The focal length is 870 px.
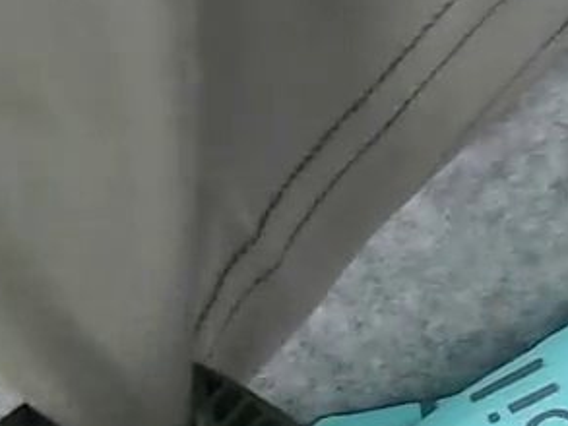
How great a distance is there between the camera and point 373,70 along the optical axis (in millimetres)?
180

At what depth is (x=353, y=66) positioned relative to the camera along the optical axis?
0.179 m

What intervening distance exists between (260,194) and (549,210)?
6.9 cm

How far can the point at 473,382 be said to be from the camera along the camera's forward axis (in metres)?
0.227

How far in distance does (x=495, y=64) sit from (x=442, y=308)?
0.065 meters

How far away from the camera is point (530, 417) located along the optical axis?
0.674 ft

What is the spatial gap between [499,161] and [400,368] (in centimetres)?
5.9

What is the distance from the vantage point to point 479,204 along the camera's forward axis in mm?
206

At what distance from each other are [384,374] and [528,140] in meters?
0.069

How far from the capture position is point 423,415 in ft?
0.737

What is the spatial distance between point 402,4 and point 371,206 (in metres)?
0.045

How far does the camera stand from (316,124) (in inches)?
7.22

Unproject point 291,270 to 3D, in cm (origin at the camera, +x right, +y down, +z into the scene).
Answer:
(0.2, 1.3, 19.9)

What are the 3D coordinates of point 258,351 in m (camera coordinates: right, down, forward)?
(-0.006, 0.034, 0.214)

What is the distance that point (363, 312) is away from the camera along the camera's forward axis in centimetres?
21.8

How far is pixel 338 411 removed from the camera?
23.0cm

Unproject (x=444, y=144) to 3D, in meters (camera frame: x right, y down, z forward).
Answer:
(0.034, -0.015, 0.190)
